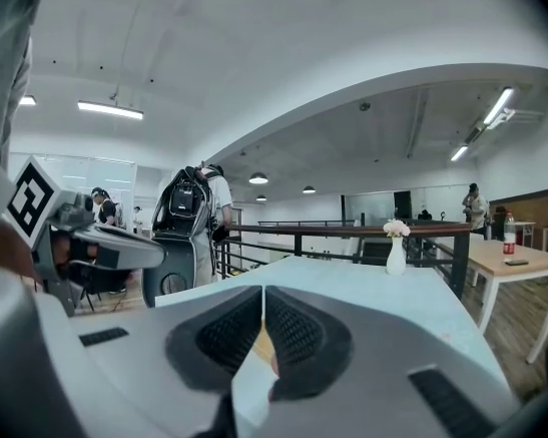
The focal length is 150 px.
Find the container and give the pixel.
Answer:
(260,346)

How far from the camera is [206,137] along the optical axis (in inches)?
99.87

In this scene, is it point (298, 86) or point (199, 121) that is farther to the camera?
point (199, 121)

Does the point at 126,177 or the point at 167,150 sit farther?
the point at 167,150

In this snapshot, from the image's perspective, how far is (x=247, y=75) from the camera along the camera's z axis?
177.9 centimetres

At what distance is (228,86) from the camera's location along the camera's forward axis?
2.100m

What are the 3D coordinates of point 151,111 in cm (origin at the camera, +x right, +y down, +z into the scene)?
(-267.9, -236.9, 229.7)

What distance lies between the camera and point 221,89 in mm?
2245

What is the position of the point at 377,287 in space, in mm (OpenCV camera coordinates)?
(455, 301, 574)

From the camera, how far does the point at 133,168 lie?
2574mm

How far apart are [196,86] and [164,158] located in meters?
1.927

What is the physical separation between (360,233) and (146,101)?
4.242m

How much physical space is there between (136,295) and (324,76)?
3.418m

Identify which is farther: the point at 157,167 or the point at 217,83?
the point at 157,167

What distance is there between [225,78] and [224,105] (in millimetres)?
581

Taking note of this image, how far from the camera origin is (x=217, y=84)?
7.048 feet

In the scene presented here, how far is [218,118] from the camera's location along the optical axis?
7.440ft

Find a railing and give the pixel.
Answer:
[338, 229]

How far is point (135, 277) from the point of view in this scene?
6.800 feet
